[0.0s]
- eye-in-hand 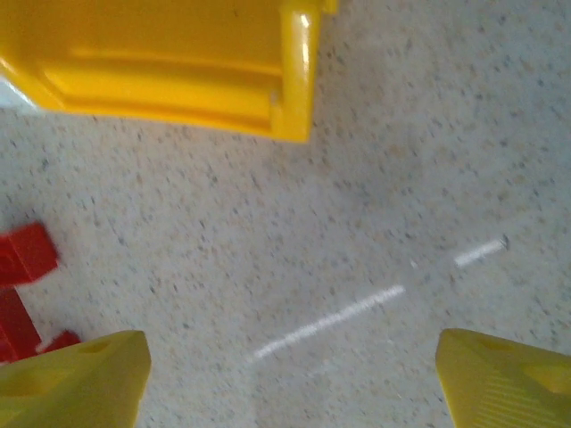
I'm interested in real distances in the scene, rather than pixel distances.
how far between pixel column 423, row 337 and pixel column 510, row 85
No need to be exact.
The actual distance between pixel column 423, row 337 and pixel column 510, row 85 is close to 138 millimetres.
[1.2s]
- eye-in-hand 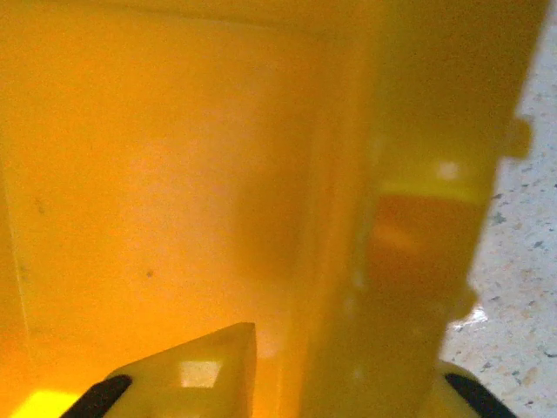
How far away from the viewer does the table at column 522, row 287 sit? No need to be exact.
Seen from the camera, the table at column 522, row 287 lies at a depth of 107 millimetres.
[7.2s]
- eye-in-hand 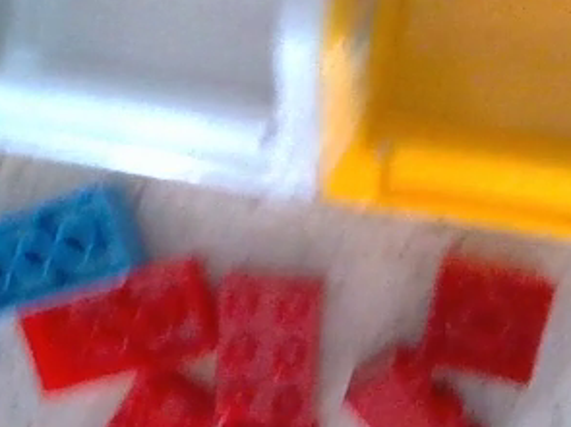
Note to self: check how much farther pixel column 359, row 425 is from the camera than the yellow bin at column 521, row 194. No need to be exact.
The depth of pixel column 359, row 425 exceeds that of the yellow bin at column 521, row 194 by 55 millimetres.
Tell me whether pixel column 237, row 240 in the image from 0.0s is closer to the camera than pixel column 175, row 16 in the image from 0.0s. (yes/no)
no
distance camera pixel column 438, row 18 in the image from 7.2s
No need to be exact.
Relative to the camera, pixel column 438, row 18 in the image from 7.2s sits at a depth of 231 millimetres.
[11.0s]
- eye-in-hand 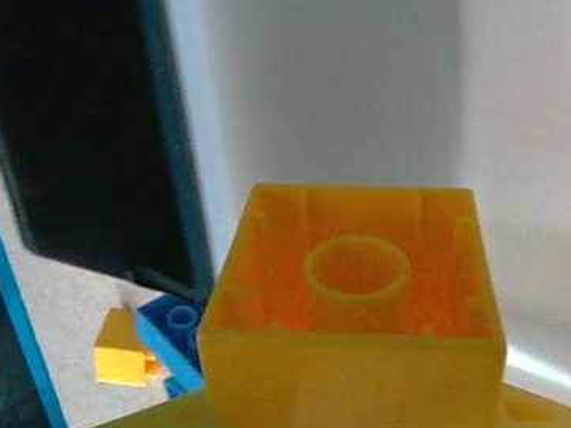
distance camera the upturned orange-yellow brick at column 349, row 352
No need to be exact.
The upturned orange-yellow brick at column 349, row 352 appears at a camera distance of 72 millimetres.
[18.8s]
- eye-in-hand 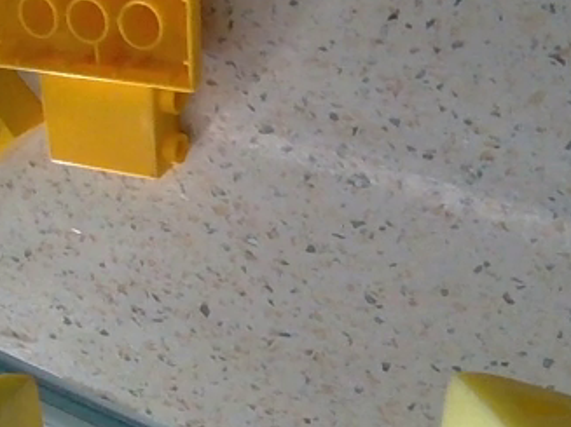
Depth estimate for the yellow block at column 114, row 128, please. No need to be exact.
The yellow block at column 114, row 128 is at a depth of 193 millimetres.
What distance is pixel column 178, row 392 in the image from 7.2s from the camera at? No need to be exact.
The camera's distance to pixel column 178, row 392 in the image from 7.2s comes out to 247 millimetres.
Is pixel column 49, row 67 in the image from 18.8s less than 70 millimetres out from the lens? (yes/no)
no
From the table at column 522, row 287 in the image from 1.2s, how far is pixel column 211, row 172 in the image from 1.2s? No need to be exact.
The distance separating the table at column 522, row 287 in the image from 1.2s and pixel column 211, row 172 in the image from 1.2s is roughly 105 millimetres.
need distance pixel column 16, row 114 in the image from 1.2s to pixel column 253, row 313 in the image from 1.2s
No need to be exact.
Between pixel column 16, row 114 in the image from 1.2s and pixel column 253, row 313 in the image from 1.2s, the distance is 99 millimetres.
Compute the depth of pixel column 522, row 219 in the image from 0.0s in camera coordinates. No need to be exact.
The distance from the camera to pixel column 522, row 219 in the image from 0.0s is 168 millimetres.
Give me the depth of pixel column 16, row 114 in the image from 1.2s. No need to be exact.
The camera is separated from pixel column 16, row 114 in the image from 1.2s by 105 millimetres.
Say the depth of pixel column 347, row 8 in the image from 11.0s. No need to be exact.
The camera sees pixel column 347, row 8 in the image from 11.0s at a depth of 181 millimetres.
